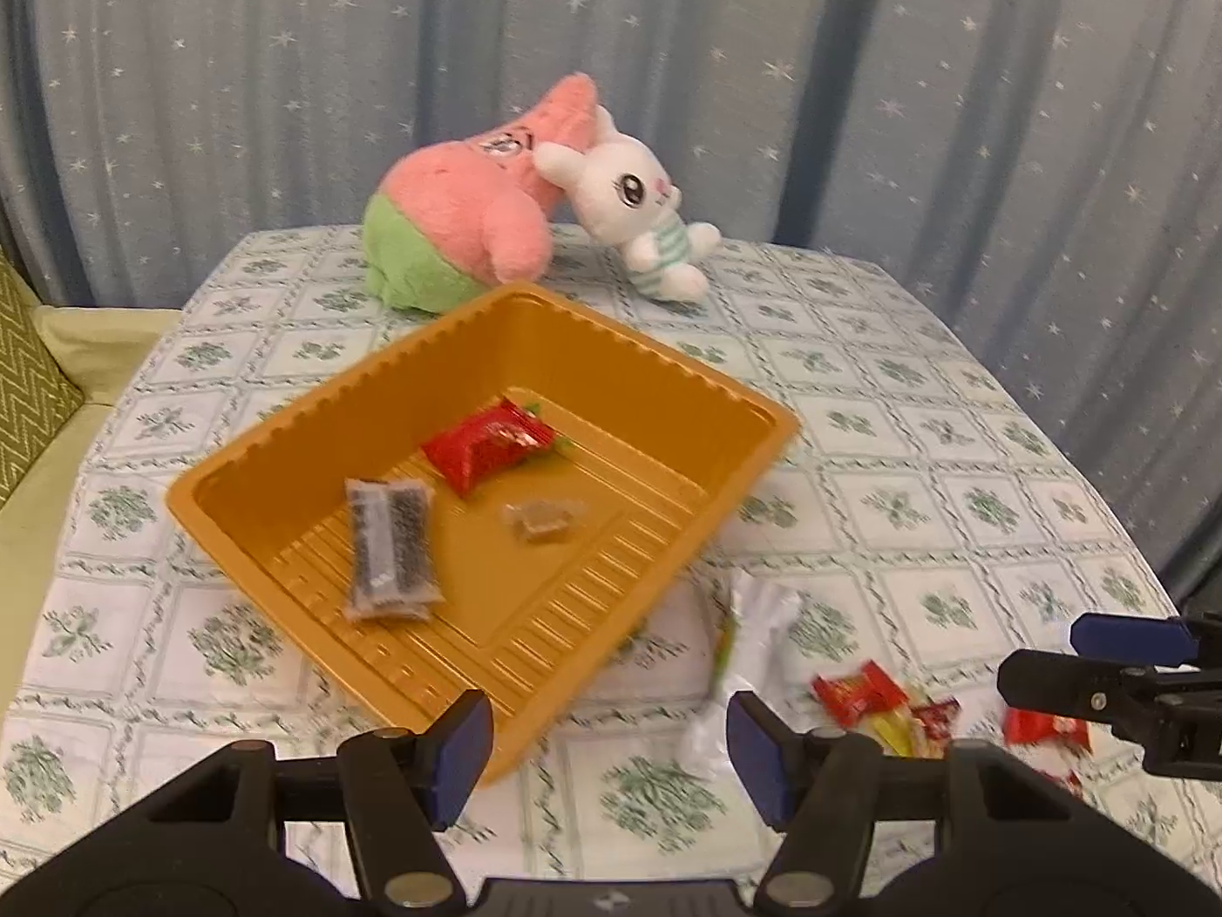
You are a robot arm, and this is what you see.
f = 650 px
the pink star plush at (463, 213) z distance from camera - 42.7 cm
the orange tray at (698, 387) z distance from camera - 37.3 cm
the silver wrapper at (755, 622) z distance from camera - 31.2 cm
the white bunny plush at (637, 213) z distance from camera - 48.6 cm
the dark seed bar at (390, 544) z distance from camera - 30.9 cm
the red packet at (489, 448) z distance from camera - 36.1 cm
